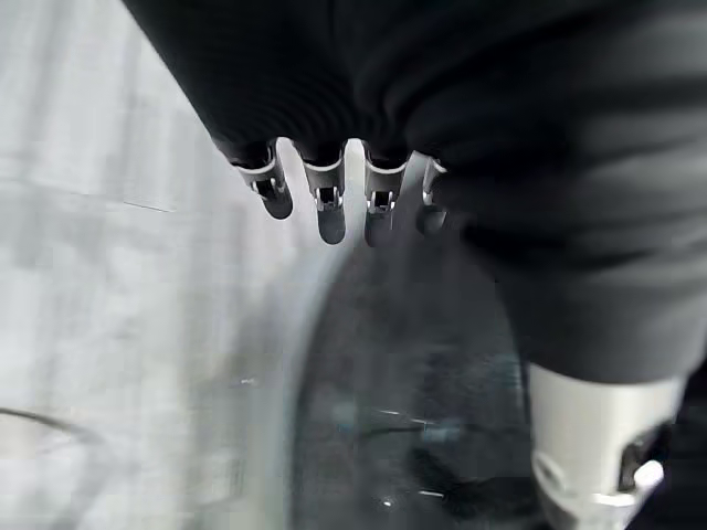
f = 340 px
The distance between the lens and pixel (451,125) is 0.07 metres.
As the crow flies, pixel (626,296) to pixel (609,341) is 0.01 metres.
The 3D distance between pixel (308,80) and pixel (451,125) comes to 0.03 metres.
